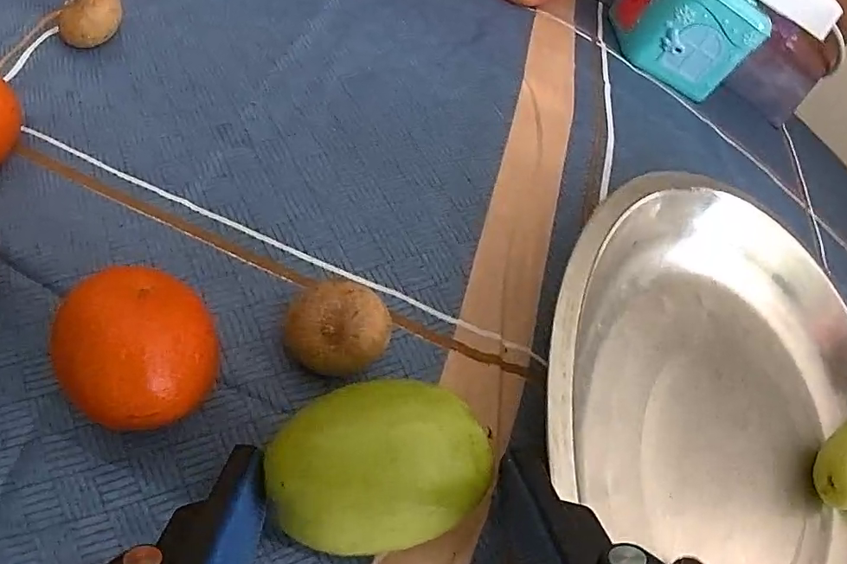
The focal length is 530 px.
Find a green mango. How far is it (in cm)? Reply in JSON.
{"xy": [378, 466], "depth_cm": 10.3}
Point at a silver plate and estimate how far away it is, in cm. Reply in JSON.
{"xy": [705, 361], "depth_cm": 18.4}
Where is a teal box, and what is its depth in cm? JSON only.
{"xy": [685, 25], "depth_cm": 23.7}
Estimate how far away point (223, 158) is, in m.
0.160
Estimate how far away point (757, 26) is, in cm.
21.8
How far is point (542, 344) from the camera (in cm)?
16.3
